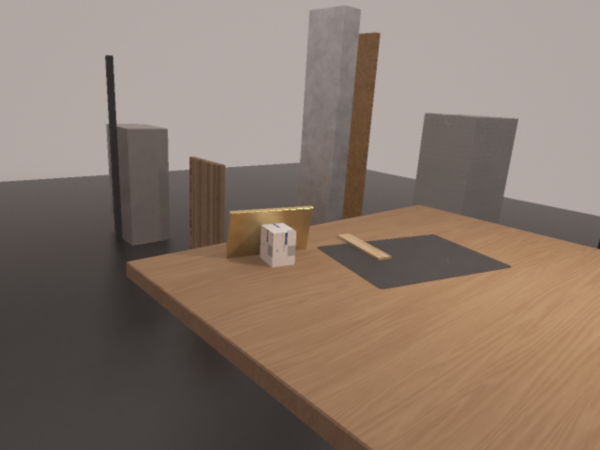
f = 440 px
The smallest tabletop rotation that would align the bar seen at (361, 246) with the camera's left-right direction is 63°.
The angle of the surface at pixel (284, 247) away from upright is 0°.
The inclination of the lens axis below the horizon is 16°.
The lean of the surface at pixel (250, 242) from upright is 11°.
